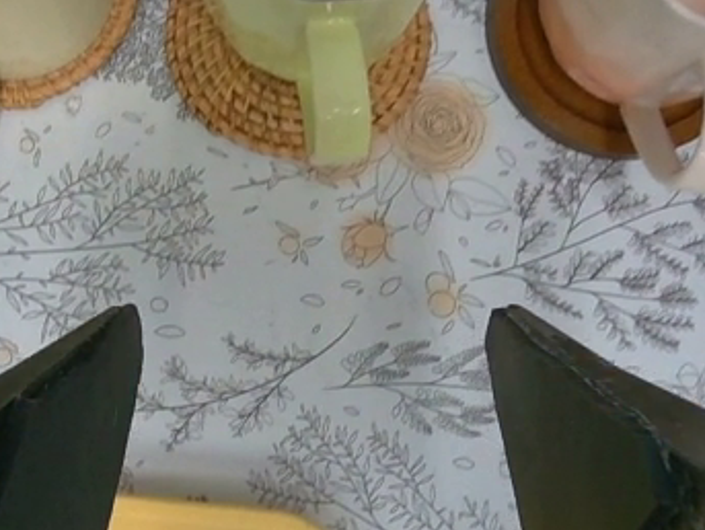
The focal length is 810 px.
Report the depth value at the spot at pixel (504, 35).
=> About 318 mm.
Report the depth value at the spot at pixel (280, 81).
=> About 314 mm.
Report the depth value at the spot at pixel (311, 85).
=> About 215 mm.
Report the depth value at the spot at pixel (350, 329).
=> About 314 mm.
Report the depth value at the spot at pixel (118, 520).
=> About 297 mm.
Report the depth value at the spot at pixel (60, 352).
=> About 116 mm.
